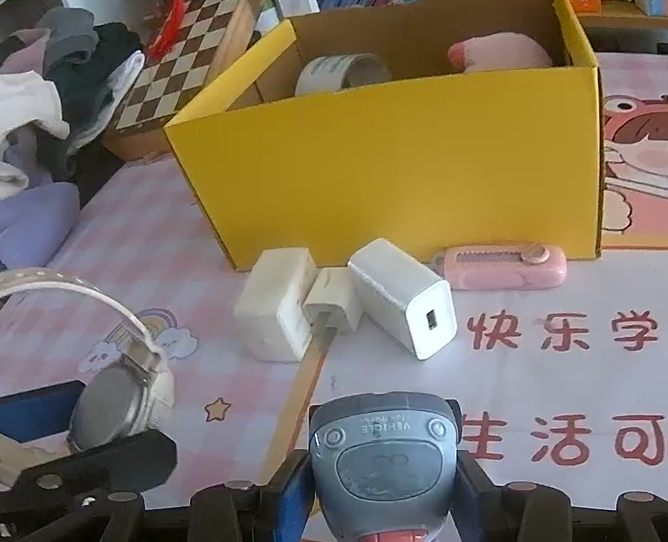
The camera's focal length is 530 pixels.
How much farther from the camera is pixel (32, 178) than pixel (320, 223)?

Pixel (32, 178) is more remote from the camera than pixel (320, 223) by 23.8 cm.

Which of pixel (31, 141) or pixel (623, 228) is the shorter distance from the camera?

Comparing how far pixel (31, 141) and pixel (623, 228) are from the camera, the nearer is pixel (623, 228).

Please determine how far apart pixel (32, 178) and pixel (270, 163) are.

Straight-line distance, pixel (32, 178) to pixel (270, 163): 41.8 cm.

